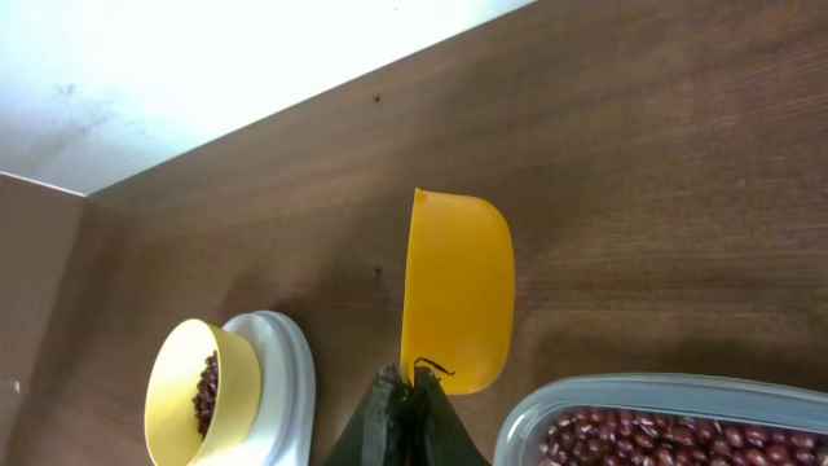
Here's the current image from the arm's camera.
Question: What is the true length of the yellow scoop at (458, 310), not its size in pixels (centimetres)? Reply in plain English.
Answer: The longest side of the yellow scoop at (458, 310) is approximately 5.5 centimetres.

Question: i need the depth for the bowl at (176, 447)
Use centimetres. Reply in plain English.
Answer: Measured from the camera, the bowl at (176, 447) is 35.7 centimetres away.

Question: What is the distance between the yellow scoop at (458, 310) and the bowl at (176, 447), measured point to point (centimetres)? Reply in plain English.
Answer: From the yellow scoop at (458, 310) to the bowl at (176, 447) it is 36.7 centimetres.

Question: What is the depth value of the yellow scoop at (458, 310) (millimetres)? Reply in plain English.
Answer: The yellow scoop at (458, 310) has a depth from the camera of 107 millimetres.

